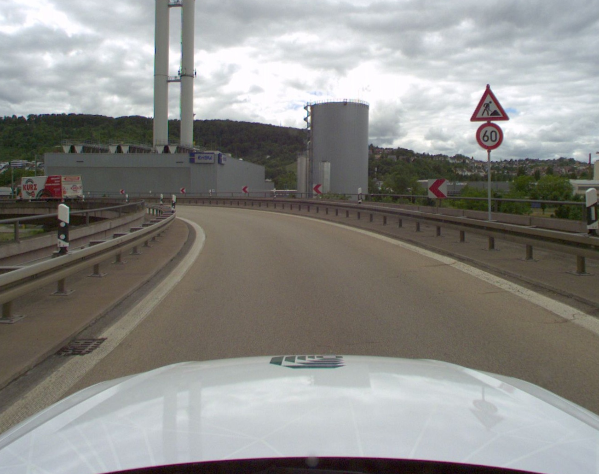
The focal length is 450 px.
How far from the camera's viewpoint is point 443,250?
986cm

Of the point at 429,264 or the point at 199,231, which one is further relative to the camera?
the point at 199,231

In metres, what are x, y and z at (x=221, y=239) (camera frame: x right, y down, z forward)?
(-2.47, 0.05, 14.14)

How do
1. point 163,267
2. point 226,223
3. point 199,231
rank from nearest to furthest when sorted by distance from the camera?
point 163,267
point 199,231
point 226,223

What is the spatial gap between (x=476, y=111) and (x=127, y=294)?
7774mm

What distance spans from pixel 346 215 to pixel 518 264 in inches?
516

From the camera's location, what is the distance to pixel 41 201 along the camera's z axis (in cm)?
5075

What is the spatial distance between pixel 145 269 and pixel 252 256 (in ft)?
8.12

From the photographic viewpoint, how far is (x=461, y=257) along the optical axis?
29.2ft

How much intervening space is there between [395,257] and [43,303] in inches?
253

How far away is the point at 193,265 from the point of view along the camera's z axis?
370 inches

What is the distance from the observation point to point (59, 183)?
48399 mm

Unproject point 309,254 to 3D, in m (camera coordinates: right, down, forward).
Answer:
(0.23, 0.37, 10.38)

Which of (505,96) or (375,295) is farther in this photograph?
(505,96)

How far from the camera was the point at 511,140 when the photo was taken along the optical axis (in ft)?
28.1

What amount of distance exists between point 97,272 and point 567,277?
7.54 meters

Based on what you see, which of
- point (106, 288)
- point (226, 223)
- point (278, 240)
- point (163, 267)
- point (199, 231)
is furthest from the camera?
point (226, 223)

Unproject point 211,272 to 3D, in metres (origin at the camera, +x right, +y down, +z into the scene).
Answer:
(-1.69, 0.64, 8.66)

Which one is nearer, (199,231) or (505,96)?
(505,96)

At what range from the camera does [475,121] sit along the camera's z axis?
951 cm

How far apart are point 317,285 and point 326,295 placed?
515 mm

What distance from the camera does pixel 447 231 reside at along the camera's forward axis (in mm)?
13125

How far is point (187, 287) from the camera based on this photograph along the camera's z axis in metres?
7.32
